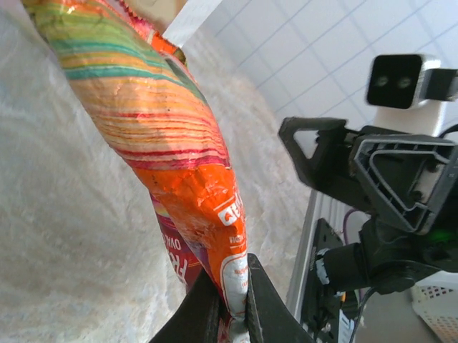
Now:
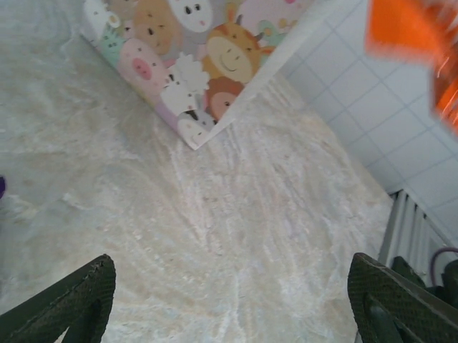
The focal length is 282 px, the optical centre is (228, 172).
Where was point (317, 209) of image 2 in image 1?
[248, 176]
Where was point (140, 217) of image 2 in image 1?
[33, 193]
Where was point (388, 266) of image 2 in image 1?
[312, 228]
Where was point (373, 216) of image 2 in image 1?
[300, 181]
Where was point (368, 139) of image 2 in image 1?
[294, 106]
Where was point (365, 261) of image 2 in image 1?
on the gripper
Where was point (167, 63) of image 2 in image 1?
out of view
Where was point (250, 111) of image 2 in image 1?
hidden
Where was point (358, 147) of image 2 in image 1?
[285, 114]
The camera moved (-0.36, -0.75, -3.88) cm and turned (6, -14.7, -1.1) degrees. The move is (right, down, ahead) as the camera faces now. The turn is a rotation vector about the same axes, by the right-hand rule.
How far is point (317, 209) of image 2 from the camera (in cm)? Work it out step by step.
In image 1: (248, 176)
Lens distortion: small
Without the rotation = (248, 176) rotated by (-6, 14.7, 1.1) degrees = (324, 208)
Parallax in x = 324 - 317 = 7 px, too small to triangulate
Depth: about 42.7 cm
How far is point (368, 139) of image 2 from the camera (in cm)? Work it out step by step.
In image 1: (294, 106)
Lens distortion: small
Without the rotation = (294, 106) rotated by (-6, 14.7, 1.1) degrees = (376, 134)
Parallax in x = 376 - 368 = 8 px, too small to triangulate
Depth: about 62.5 cm
